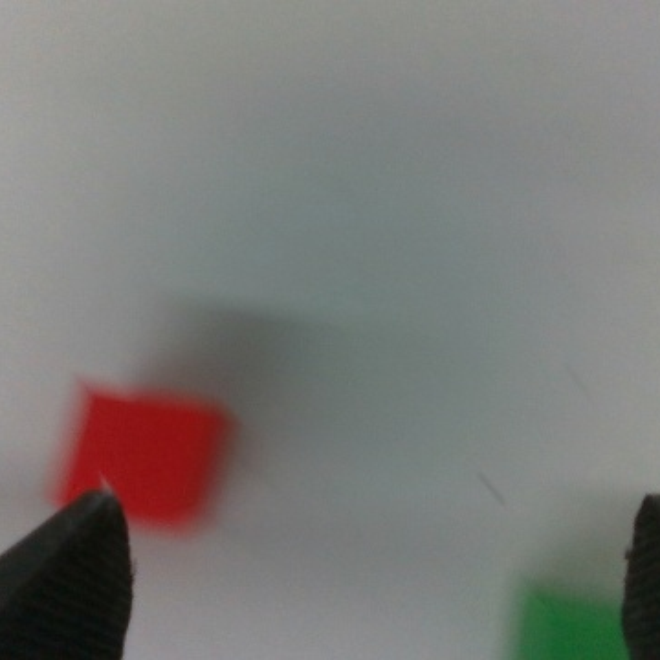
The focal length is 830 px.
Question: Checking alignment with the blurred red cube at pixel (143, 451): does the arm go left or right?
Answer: Left, as far as I can tell.

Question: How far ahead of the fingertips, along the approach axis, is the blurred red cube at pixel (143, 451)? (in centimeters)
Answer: Looks like 15.8 cm.

